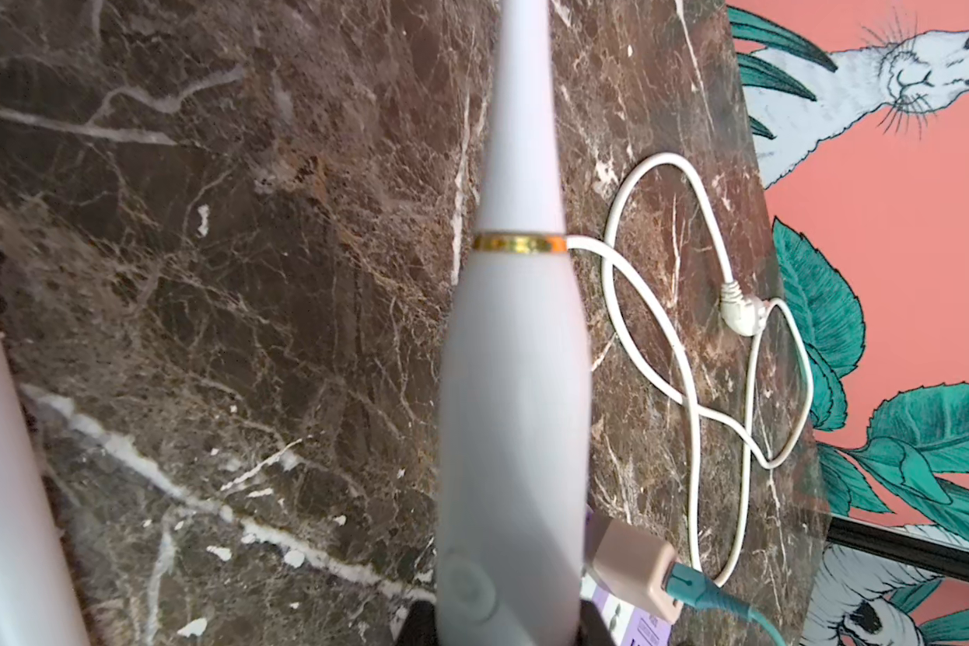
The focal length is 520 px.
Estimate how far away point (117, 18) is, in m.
0.152
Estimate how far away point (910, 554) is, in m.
0.797
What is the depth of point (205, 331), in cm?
17.2
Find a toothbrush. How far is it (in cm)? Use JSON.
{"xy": [514, 370], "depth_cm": 7.0}
